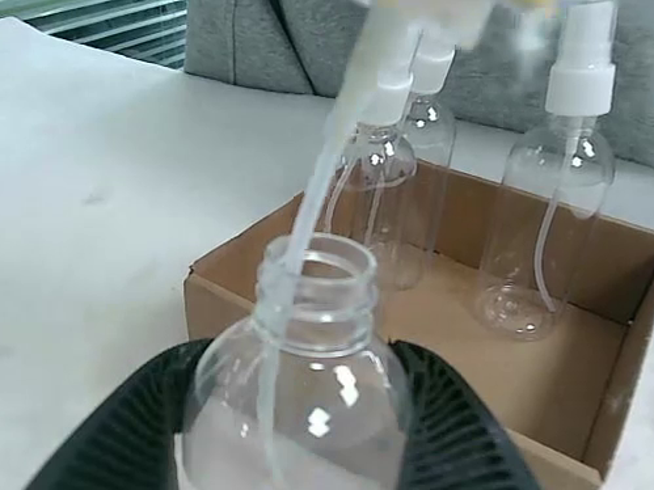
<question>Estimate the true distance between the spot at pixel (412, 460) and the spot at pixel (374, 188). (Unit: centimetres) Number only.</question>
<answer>20.6</answer>
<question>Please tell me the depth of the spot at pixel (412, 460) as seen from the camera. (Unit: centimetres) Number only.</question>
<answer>9.6</answer>
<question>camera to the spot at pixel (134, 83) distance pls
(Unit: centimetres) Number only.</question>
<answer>56.1</answer>
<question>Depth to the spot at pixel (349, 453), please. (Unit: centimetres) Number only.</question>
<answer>11.0</answer>
